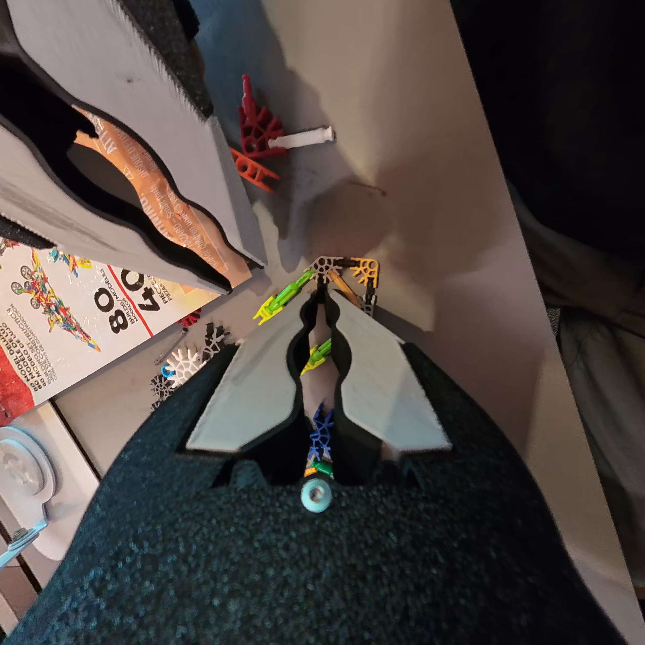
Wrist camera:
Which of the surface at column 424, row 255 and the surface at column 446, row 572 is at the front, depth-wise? The surface at column 446, row 572 sits closer.
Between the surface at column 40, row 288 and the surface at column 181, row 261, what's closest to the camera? It's the surface at column 181, row 261.
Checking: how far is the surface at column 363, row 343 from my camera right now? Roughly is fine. Approximately 10cm.
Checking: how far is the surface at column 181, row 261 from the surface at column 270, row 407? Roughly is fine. The distance is about 8cm.
